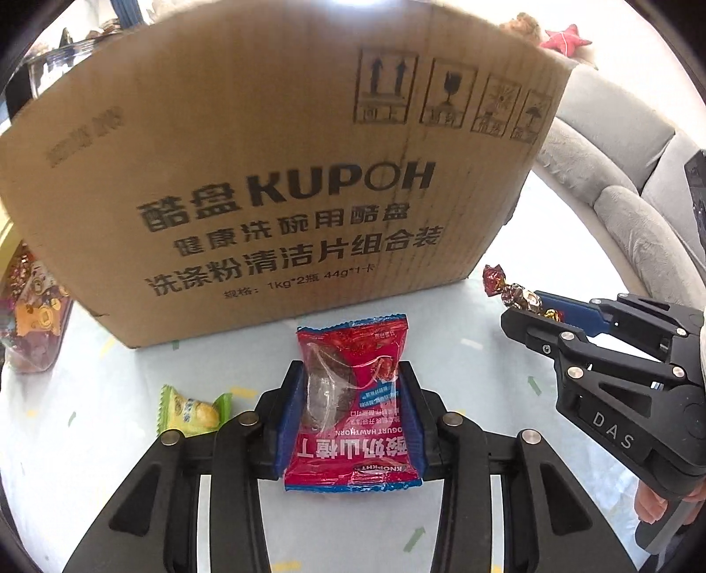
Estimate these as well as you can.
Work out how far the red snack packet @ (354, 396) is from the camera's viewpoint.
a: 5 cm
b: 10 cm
b
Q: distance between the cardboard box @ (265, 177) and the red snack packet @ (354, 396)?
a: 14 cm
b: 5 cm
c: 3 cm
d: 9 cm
d
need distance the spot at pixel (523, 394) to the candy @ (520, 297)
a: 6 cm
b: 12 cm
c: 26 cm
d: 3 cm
a
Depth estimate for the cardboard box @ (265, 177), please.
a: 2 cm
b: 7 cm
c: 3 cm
b
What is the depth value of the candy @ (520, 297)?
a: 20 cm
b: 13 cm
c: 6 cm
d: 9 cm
b
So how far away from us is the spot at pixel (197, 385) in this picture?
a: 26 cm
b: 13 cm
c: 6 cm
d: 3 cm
b
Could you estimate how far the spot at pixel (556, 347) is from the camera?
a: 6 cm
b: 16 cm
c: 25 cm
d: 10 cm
d
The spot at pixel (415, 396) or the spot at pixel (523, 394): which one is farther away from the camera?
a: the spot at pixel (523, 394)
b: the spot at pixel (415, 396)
a
